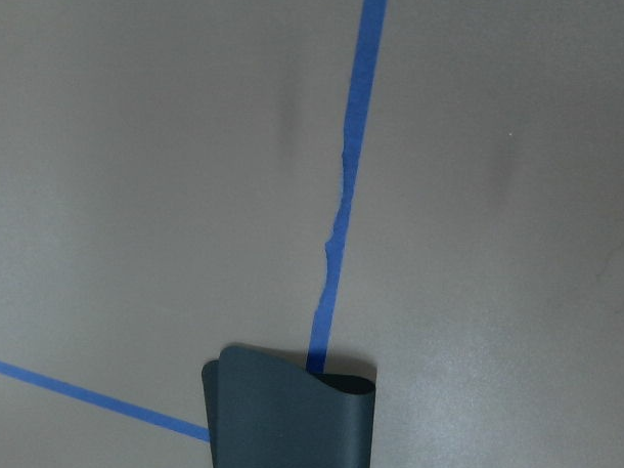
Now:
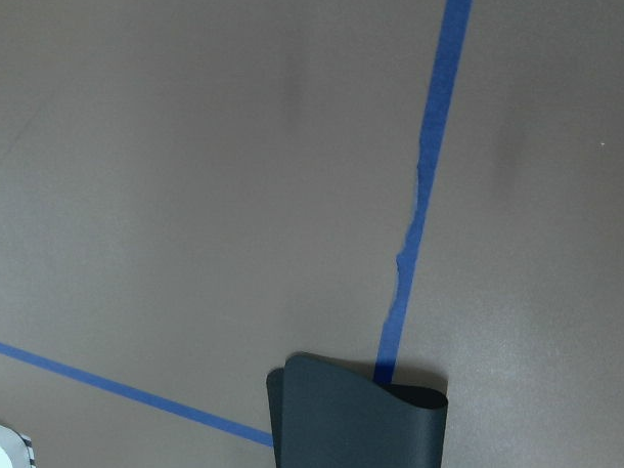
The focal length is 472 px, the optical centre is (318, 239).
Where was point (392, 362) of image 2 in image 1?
[323, 350]
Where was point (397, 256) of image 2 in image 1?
[325, 244]
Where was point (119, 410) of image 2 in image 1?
[55, 408]
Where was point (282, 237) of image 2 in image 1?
[216, 226]
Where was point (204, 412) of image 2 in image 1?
[140, 407]
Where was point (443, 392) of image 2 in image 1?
[372, 380]
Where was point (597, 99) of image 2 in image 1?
[505, 91]
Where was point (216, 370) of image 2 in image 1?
[152, 363]
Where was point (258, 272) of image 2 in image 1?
[192, 262]
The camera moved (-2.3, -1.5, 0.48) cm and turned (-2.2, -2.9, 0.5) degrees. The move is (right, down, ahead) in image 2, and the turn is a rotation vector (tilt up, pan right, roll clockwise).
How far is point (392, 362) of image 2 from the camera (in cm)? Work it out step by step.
Same point in image 1: (323, 350)
Lens distortion: small
With the camera's turn undone = (323, 350) rotated by (2.2, 2.9, -0.5) degrees = (348, 331)
Shift in x = 348 - 392 = -44 px
Pixels from centre = 348 - 318 = 30 px
Depth = (focal length * move right - pixels from centre * move ahead) / shift = (472 * (-2.3) - 30 * 0.48) / (-44) = (-1085.6 - 14.4) / (-44) = -1100 / (-44) = 25.0 cm
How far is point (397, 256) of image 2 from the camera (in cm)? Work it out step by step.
Same point in image 1: (325, 244)
Lens distortion: small
With the camera's turn undone = (325, 244) rotated by (2.2, 2.9, -0.5) degrees = (349, 226)
Shift in x = 349 - 397 = -48 px
Pixels from centre = 349 - 318 = 31 px
Depth = (focal length * move right - pixels from centre * move ahead) / shift = (472 * (-2.3) - 31 * 0.48) / (-48) = (-1085.6 - 14.88) / (-48) = -1100.48 / (-48) = 22.9 cm
